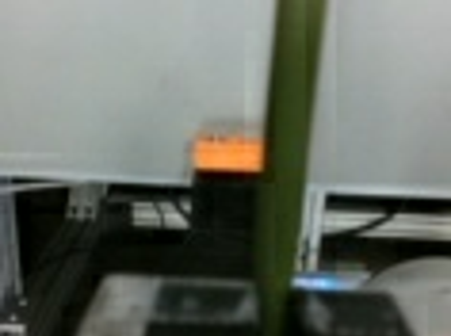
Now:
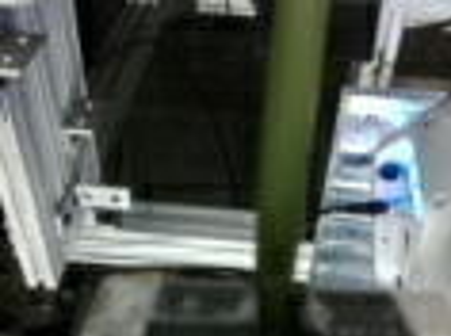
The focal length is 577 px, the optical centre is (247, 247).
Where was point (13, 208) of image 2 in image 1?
out of view
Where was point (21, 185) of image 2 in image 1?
out of view
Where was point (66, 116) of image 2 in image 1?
out of view
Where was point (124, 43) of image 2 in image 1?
[62, 252]
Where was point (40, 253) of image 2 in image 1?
out of view
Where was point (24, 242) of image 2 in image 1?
out of view
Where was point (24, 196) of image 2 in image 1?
out of view
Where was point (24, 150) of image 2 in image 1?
out of view
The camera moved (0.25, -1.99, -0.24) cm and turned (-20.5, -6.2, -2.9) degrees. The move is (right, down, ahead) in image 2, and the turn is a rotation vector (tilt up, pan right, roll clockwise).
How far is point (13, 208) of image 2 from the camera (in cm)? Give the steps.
Match in image 1: out of view, so can't triangulate
Estimated depth: about 44.4 cm
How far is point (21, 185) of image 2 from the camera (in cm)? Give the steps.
Match in image 1: out of view, so can't triangulate
Estimated depth: about 43.0 cm
